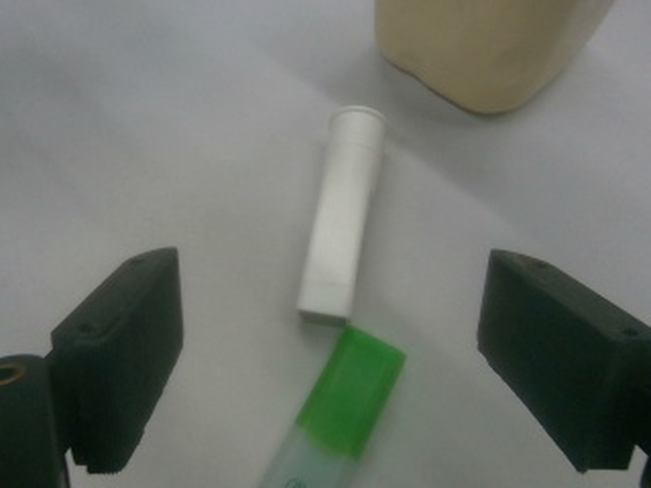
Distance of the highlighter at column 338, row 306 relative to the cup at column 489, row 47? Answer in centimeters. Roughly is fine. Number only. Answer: 12
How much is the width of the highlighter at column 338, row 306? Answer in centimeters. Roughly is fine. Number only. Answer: 2
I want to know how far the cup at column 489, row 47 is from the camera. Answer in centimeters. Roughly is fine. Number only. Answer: 17
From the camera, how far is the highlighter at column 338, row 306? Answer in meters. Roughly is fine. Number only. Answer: 0.16
